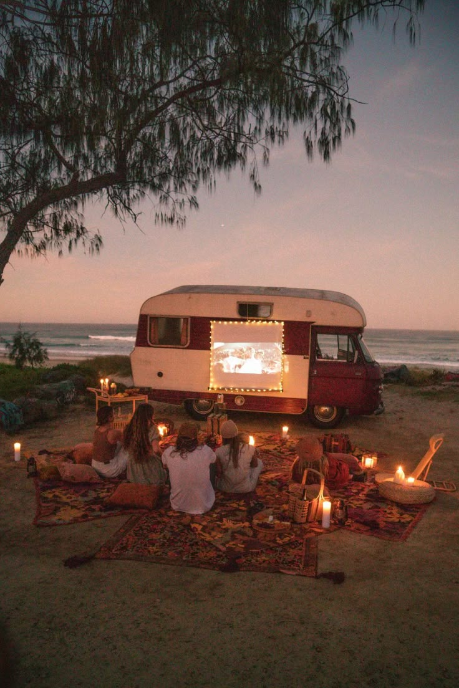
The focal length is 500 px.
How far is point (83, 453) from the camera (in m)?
7.488
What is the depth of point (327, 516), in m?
5.520
